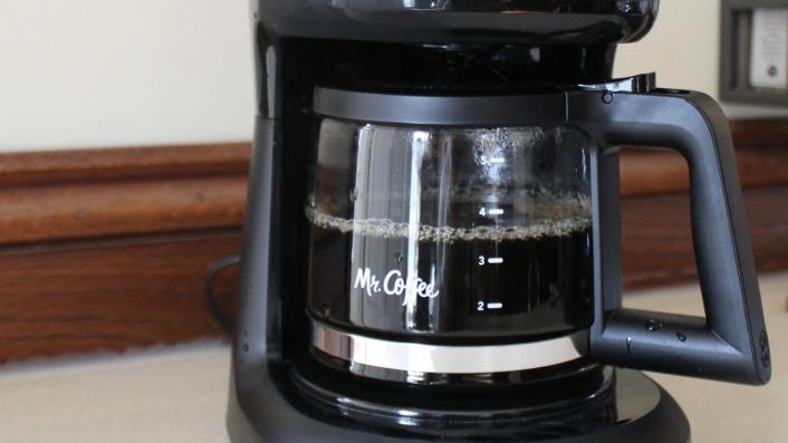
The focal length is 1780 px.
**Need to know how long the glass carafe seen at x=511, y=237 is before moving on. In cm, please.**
close to 18 cm

